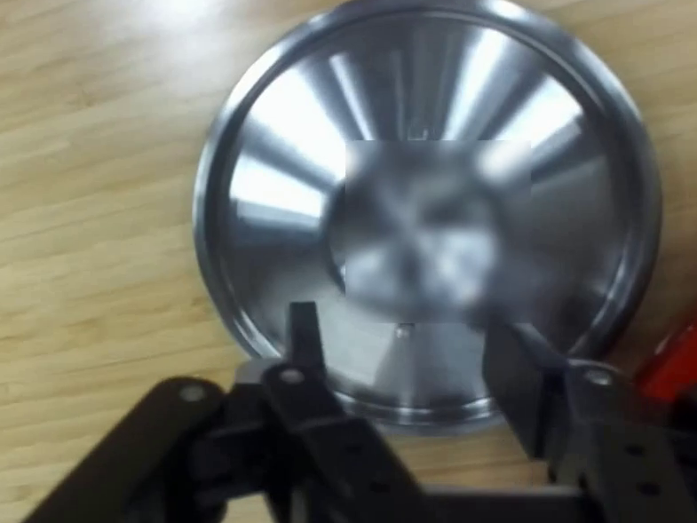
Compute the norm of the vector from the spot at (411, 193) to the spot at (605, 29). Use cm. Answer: I'd say 6.1 cm.
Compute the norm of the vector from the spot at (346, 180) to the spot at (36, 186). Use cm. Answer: I'd say 9.5 cm.
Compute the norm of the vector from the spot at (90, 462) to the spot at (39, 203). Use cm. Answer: I'd say 12.2 cm.
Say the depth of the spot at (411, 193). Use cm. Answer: 17.7 cm or so.
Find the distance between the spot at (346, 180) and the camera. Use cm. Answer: Estimated at 17.8 cm.
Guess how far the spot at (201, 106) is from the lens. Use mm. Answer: Approximately 179 mm.
